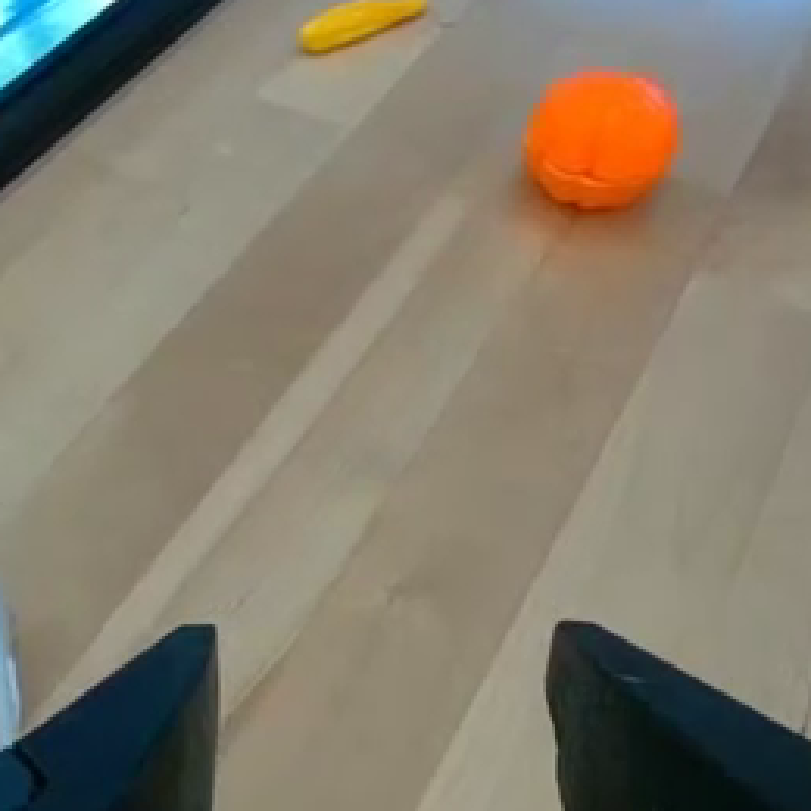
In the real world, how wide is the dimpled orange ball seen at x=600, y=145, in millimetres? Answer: Maybe 51 millimetres.
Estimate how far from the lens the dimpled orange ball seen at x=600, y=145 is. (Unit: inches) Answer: I'd say 13.7 inches.
